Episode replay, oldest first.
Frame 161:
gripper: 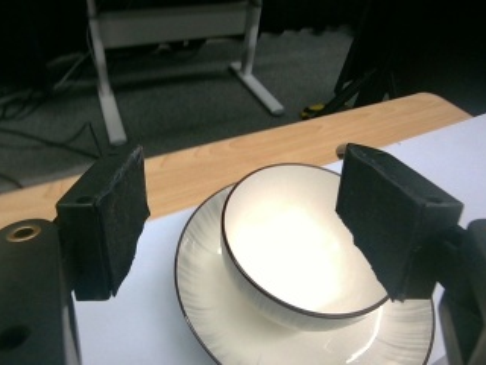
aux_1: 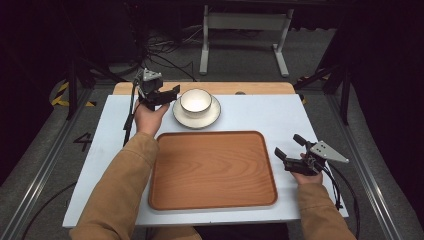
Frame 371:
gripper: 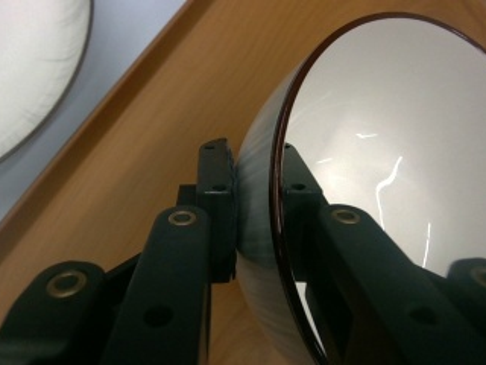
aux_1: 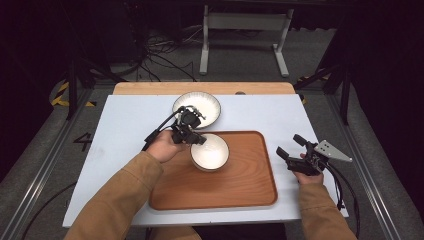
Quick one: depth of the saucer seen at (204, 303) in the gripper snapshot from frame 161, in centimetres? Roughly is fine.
23 centimeters

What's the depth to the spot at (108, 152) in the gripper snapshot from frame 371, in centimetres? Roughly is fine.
16 centimeters

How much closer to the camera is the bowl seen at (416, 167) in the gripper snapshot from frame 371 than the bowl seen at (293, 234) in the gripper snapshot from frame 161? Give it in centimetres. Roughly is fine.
12 centimeters

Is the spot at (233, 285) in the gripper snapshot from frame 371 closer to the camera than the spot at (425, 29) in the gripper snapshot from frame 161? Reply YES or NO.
YES

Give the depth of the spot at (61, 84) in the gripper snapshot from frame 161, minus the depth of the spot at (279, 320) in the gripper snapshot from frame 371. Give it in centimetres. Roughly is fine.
151 centimeters

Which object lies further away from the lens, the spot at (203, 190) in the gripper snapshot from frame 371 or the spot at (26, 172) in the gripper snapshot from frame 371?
the spot at (26, 172) in the gripper snapshot from frame 371

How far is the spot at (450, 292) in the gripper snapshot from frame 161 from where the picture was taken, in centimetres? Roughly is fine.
7 centimeters

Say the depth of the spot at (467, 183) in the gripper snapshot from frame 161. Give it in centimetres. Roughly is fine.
38 centimeters

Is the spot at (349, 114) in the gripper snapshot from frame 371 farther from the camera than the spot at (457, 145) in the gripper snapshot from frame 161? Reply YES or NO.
NO

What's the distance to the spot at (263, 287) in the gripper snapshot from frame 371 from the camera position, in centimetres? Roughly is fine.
8 centimeters

